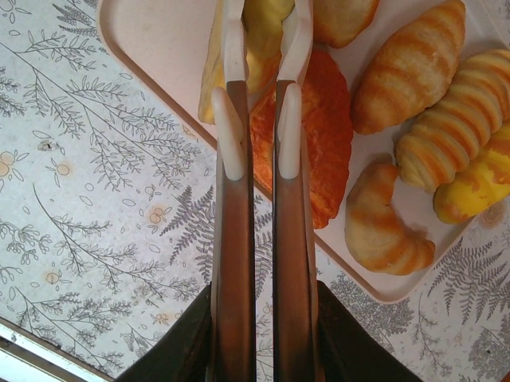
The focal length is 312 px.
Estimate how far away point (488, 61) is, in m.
0.273
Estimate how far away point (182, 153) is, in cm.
25.4
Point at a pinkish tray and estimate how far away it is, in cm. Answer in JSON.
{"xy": [159, 47], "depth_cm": 23.4}
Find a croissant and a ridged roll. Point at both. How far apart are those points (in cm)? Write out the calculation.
Croissant: at (411, 68), depth ~ 24.2 cm
Ridged roll: at (450, 131), depth ~ 26.6 cm
Gap in the image plane ~ 6.5 cm
Depth gap = 26.6 - 24.2 = 2.4 cm
Straight-line distance = sqrt(gap in the image plane**2 + depth gap**2) = sqrt(6.5**2 + 2.4**2) = 6.9 cm
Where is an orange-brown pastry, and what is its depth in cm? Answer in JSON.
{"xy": [323, 135], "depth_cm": 23.3}
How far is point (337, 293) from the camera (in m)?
0.317
